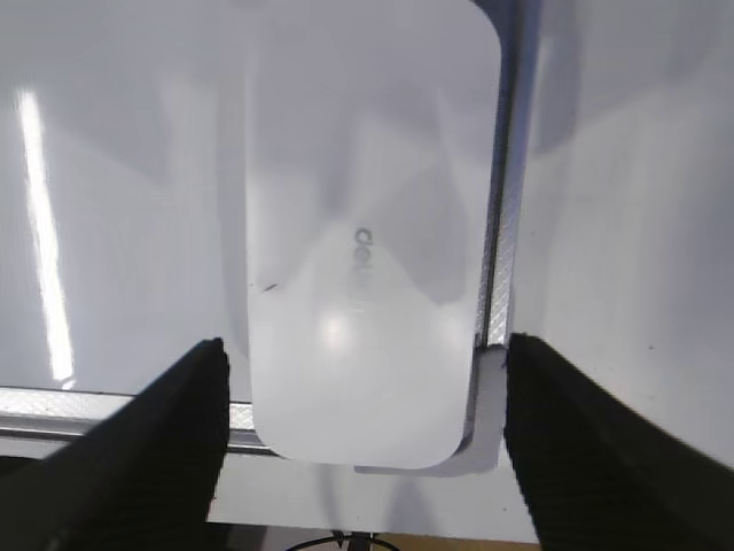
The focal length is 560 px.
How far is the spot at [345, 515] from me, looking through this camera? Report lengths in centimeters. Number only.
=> 22.2
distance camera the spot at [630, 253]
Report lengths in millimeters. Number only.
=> 183
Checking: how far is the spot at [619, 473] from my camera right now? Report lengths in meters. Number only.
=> 0.073
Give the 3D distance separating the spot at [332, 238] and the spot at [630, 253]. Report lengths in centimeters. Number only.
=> 10.2
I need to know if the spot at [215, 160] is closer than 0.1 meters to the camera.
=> No
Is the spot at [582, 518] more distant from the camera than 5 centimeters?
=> Yes
